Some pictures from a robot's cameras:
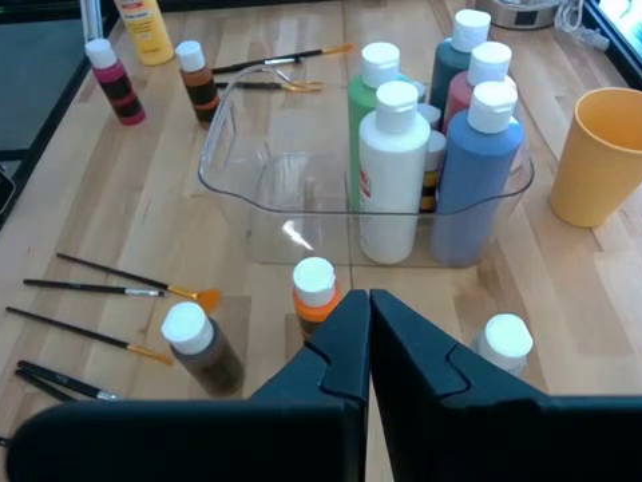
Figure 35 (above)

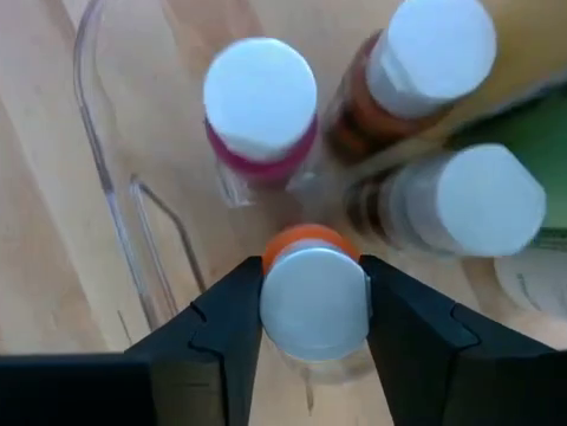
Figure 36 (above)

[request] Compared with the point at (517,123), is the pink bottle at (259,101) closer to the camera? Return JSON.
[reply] {"value": true}
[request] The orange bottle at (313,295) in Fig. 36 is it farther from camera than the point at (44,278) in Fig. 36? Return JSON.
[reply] {"value": false}
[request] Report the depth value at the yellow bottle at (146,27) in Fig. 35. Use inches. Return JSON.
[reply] {"value_in": 23.2}
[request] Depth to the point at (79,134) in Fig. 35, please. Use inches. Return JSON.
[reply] {"value_in": 21.5}
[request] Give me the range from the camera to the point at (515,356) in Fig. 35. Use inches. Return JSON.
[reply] {"value_in": 9.3}
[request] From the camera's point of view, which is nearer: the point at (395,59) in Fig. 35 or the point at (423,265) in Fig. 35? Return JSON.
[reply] {"value": "point at (395,59) in Fig. 35"}
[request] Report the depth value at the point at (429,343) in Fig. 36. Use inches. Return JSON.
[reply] {"value_in": 2.7}
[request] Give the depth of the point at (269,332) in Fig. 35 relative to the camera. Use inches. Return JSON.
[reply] {"value_in": 14.4}
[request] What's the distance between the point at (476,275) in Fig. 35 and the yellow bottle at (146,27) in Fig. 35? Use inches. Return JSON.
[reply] {"value_in": 21.2}
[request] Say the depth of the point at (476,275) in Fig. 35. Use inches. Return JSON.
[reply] {"value_in": 15.0}
